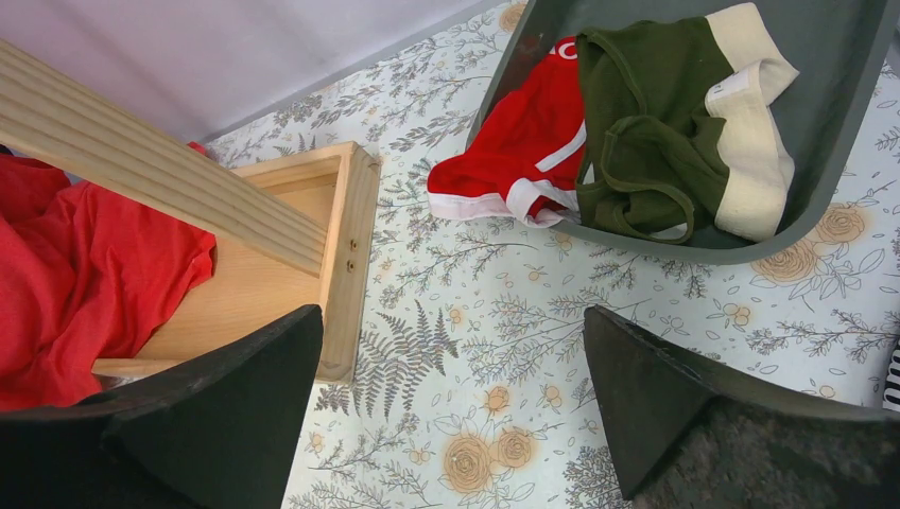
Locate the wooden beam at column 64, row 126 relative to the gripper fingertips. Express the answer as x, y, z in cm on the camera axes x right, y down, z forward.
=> (-22.2, -9.4, 11.1)
